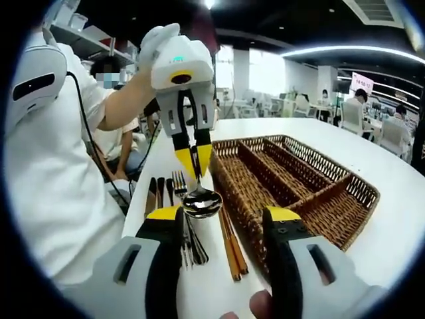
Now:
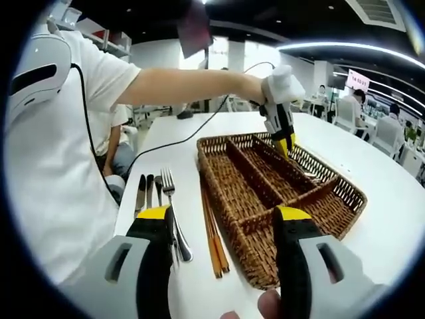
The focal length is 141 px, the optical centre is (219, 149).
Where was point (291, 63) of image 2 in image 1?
[296, 70]
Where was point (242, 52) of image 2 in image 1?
[247, 60]
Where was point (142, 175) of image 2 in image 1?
[152, 178]
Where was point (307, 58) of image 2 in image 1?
[311, 64]
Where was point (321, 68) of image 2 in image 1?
[325, 73]
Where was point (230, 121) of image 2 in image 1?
[239, 126]
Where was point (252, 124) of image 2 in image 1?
[261, 129]
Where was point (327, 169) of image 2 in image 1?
[339, 168]
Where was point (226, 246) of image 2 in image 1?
[244, 248]
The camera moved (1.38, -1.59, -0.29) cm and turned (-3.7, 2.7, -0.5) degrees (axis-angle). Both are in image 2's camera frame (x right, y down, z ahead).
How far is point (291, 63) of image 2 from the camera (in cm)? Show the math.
In image 1: (296, 70)
Lens distortion: too large to triangulate
Depth by eye: about 389.4 cm
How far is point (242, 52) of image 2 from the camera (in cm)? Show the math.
In image 1: (247, 60)
Lens distortion: too large to triangulate
Depth by eye: about 355.7 cm
